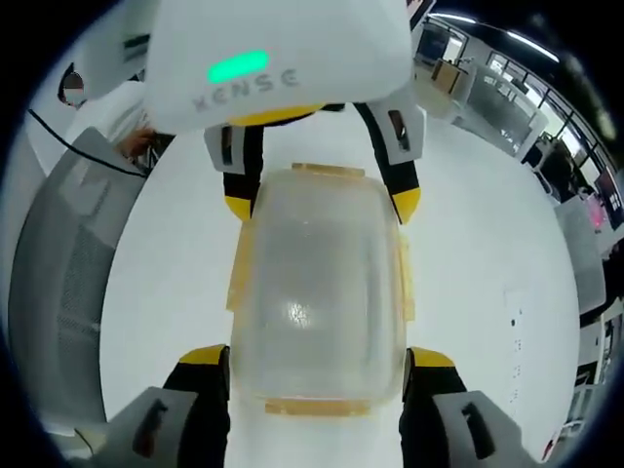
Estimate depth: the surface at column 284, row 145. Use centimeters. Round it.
About 28 cm
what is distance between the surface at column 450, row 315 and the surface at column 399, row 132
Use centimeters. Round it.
About 20 cm
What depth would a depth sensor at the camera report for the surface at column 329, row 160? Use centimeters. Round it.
About 27 cm
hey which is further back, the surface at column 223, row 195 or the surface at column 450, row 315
The surface at column 223, row 195
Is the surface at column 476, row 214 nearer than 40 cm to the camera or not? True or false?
True
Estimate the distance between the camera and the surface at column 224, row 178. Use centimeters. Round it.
About 14 cm
